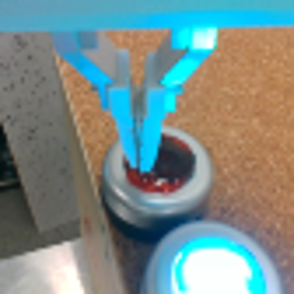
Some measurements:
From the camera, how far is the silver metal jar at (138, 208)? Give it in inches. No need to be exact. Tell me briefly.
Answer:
I'd say 8 inches.
